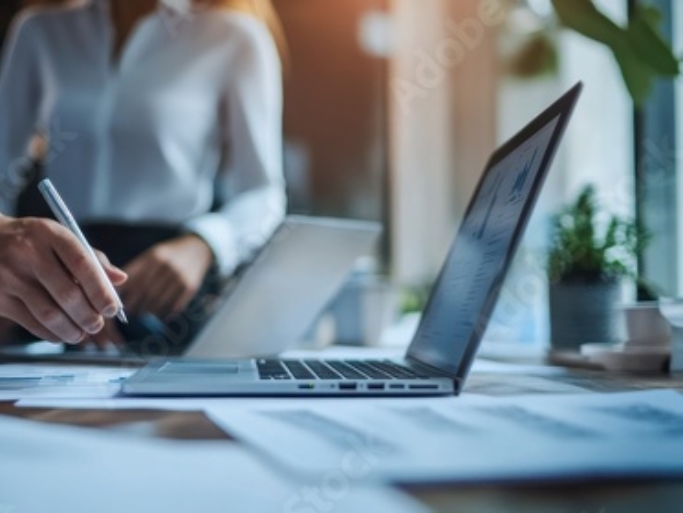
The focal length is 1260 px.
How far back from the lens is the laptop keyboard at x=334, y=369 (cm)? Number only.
99.9

